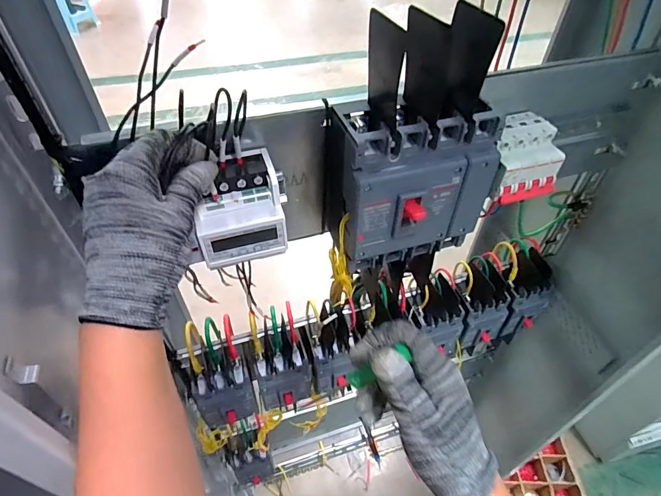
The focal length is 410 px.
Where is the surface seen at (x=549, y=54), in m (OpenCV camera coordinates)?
(0.317, -0.281, 0.589)

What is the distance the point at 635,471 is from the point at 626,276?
104.8 centimetres

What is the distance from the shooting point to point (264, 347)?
57.5 centimetres

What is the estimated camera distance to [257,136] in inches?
15.09

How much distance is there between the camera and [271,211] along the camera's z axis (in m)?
0.36

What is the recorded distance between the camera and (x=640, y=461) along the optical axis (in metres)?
1.30

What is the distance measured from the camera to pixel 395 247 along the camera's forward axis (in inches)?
16.50

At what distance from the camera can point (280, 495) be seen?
1.22 m

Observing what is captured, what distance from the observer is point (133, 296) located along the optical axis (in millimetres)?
248

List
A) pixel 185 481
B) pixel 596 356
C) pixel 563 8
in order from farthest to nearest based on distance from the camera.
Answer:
pixel 596 356 > pixel 563 8 > pixel 185 481

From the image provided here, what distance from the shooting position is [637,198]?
1.968ft

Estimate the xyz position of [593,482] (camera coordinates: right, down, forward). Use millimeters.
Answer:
(830, 739, 1285)

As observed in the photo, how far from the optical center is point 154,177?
0.27 m

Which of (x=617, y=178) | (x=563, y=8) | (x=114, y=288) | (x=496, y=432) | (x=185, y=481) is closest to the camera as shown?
(x=114, y=288)

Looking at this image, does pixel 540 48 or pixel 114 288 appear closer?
pixel 114 288

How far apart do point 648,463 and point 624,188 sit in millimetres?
1195

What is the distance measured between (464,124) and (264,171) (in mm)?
177

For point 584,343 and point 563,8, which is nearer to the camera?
point 563,8

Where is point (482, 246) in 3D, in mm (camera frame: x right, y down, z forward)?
(332, -4, 888)

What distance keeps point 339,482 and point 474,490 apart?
1094 millimetres

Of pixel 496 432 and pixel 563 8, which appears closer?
pixel 563 8

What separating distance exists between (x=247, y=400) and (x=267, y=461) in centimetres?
30.3

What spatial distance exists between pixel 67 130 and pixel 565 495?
1512mm
